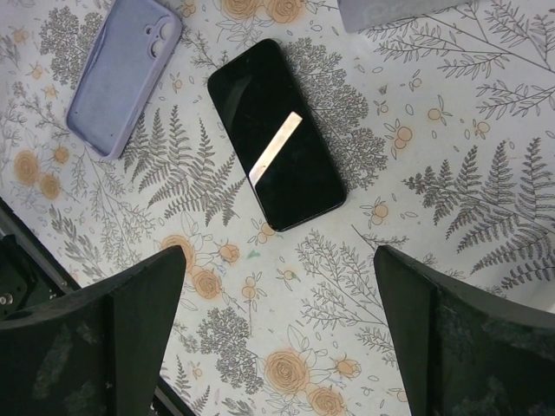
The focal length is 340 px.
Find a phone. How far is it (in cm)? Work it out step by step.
Location: (278, 143)
Edge pixels: (239, 56), (312, 217)
Apparent span = sqrt((312 - 239)^2 + (217 - 56)^2) = 177 px
True span ≈ 14.5 cm
Depth = focal length * true span / apparent span = 340 * 14.5 / 177 = 27.9 cm
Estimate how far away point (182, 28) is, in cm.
30.4
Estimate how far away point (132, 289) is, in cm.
10.0
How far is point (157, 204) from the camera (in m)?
0.328
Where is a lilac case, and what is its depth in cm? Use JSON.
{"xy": [122, 69], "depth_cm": 32.7}
